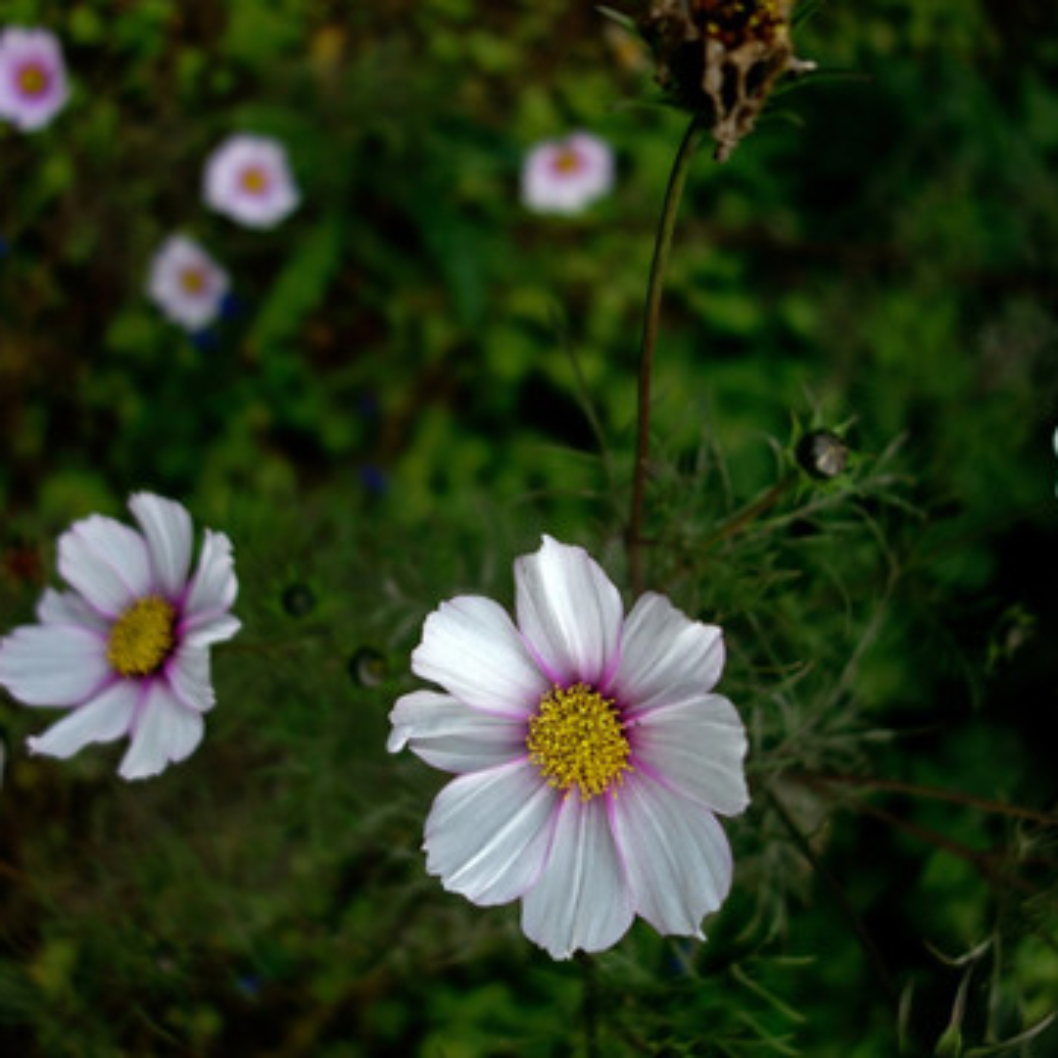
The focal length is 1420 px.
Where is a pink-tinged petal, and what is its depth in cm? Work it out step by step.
Location: (580, 886)
Edges: (568, 956), (592, 797)
Size in the image = sqrt((592 - 568)**2 + (956 - 797)**2) = 161 px
Physical size ~ 2.8 cm
Distance = focal length * physical size / size in the image = 1420 * 2.8 / 161 = 24.7 cm
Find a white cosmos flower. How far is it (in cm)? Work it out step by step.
Location: (577, 756)
Edges: (515, 562), (662, 933)
Size in the image = sqrt((662 - 515)**2 + (933 - 562)**2) = 399 px
Physical size ~ 7.0 cm
Distance = focal length * physical size / size in the image = 1420 * 7.0 / 399 = 24.9 cm
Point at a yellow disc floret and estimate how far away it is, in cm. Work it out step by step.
Location: (577, 742)
Edges: (553, 689), (603, 792)
Size in the image = sqrt((603 - 553)**2 + (792 - 689)**2) = 114 px
Physical size ~ 2.1 cm
Distance = focal length * physical size / size in the image = 1420 * 2.1 / 114 = 26.2 cm
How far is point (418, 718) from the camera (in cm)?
24.3
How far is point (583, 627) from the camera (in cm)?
25.0
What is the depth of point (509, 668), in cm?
25.6
